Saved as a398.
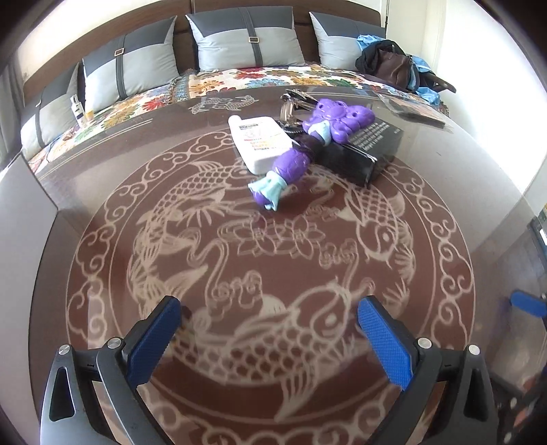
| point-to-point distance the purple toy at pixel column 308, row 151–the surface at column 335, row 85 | 72.4 cm. |
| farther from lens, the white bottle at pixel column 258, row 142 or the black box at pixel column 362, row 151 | The white bottle. |
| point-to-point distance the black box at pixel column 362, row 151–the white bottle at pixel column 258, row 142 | 9.3 cm. |
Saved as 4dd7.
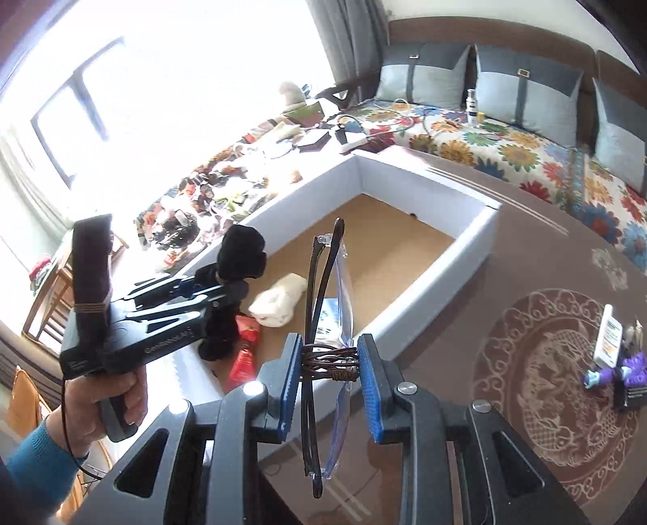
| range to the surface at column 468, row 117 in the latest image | 83.3 cm. |
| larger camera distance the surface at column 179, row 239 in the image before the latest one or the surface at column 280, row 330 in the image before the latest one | The surface at column 179, row 239 in the image before the latest one. |
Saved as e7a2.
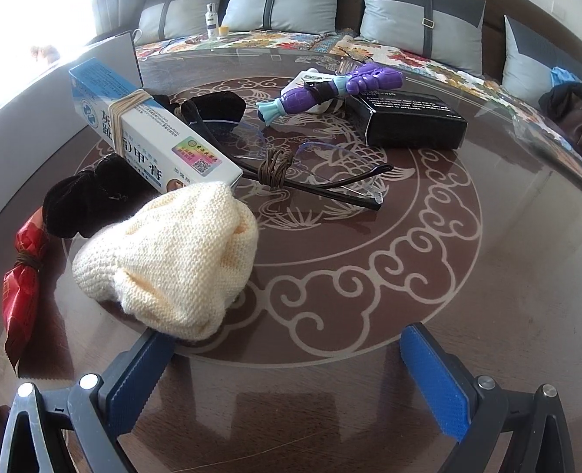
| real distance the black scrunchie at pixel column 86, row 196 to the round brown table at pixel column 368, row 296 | 16.0 cm. |
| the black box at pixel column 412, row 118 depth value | 18.2 cm. |
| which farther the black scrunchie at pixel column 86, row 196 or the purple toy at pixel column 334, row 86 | The purple toy. |
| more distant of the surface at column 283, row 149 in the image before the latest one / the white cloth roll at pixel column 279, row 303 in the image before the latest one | The surface at column 283, row 149 in the image before the latest one. |
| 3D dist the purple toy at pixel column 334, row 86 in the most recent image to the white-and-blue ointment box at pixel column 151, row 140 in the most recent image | 15.3 cm. |
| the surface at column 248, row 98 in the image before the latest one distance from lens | 120.5 cm. |
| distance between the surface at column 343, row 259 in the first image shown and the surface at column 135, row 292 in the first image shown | 13.8 cm. |
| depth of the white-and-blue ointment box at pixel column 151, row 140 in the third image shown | 10.9 cm. |
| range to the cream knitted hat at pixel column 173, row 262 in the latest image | 8.0 cm. |
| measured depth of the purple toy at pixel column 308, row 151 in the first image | 14.1 cm. |
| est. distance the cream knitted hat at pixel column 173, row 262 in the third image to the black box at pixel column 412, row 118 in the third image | 19.7 cm. |
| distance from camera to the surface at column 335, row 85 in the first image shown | 61.0 cm. |
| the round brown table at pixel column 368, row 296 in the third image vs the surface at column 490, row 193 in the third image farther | The surface at column 490, row 193 in the third image. |
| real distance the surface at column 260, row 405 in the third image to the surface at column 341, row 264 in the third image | 7.8 cm. |
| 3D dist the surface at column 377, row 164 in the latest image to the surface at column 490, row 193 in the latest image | 10.6 cm. |
